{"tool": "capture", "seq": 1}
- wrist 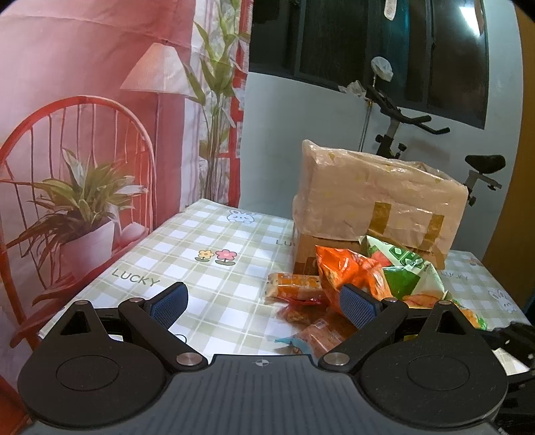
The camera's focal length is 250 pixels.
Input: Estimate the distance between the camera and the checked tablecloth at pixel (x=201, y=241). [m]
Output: 0.509 m.
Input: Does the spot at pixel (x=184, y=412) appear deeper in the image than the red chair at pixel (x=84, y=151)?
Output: Nope.
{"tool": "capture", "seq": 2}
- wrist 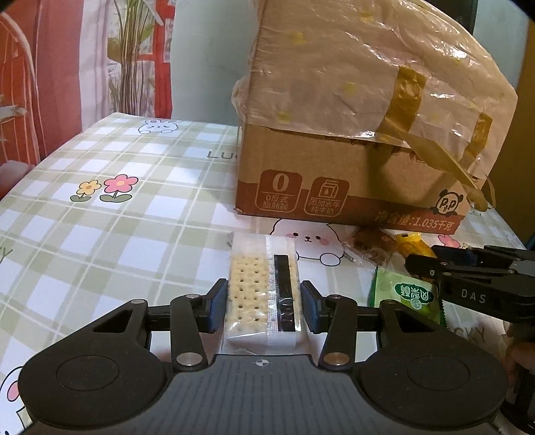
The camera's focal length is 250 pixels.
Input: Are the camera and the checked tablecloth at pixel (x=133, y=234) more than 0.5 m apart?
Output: Nope.
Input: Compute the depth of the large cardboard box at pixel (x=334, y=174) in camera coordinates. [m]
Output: 0.200 m.
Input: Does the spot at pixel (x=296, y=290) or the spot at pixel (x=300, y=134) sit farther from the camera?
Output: The spot at pixel (x=300, y=134).
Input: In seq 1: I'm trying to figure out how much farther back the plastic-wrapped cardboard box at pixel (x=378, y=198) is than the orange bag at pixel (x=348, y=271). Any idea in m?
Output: 0.082 m.
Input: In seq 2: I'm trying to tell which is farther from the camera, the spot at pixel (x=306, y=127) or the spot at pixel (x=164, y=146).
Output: The spot at pixel (x=164, y=146).
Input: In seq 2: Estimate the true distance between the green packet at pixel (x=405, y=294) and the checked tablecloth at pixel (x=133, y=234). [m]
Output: 0.225 m.
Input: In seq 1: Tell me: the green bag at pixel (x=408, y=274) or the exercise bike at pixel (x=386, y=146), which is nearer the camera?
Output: The green bag.
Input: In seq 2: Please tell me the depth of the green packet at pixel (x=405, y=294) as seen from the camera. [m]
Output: 0.166 m.
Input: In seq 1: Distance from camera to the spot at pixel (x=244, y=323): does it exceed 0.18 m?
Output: Yep.
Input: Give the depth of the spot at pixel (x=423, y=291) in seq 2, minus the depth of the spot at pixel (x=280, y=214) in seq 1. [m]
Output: -1.414 m.
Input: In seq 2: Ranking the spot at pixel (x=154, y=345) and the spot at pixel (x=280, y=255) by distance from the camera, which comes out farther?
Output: The spot at pixel (x=280, y=255).
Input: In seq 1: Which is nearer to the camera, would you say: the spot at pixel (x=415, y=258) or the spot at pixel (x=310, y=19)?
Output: The spot at pixel (x=415, y=258).
